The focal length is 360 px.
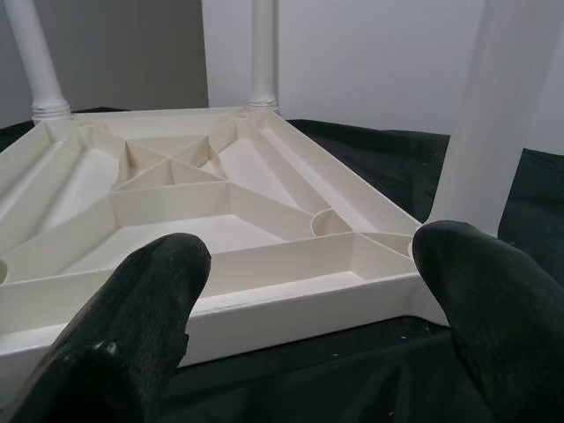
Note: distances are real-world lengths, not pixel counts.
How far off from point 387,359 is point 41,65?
0.550 m

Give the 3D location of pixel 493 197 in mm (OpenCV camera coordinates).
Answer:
(110, -5, 182)

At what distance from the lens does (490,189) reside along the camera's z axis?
0.181m

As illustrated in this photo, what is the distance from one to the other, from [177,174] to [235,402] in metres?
0.209

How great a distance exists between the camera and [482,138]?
177 mm

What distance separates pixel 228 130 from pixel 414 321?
1.276ft

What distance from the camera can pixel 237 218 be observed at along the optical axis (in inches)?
11.84

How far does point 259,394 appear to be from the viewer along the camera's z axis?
0.571 ft

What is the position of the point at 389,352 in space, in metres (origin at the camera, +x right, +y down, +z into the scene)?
(0.057, 0.077, 0.187)

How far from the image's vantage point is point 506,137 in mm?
173

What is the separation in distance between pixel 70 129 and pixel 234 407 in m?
0.446

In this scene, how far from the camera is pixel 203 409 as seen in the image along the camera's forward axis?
16.7 cm

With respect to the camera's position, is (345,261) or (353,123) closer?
(345,261)

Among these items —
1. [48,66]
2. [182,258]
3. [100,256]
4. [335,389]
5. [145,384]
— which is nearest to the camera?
[145,384]

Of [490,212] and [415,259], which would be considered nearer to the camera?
[415,259]

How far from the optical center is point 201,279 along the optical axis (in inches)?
3.76

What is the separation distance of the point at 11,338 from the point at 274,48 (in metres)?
0.569

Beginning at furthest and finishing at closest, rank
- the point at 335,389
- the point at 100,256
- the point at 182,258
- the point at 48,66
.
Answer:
the point at 48,66 → the point at 100,256 → the point at 335,389 → the point at 182,258

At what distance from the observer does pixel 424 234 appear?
0.095 m

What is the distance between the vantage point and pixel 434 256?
3.55 inches

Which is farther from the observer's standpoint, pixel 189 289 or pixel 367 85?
pixel 367 85

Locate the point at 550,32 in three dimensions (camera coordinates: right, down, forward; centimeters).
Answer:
(12.0, -7.8, 15.7)

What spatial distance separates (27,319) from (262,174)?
0.269m
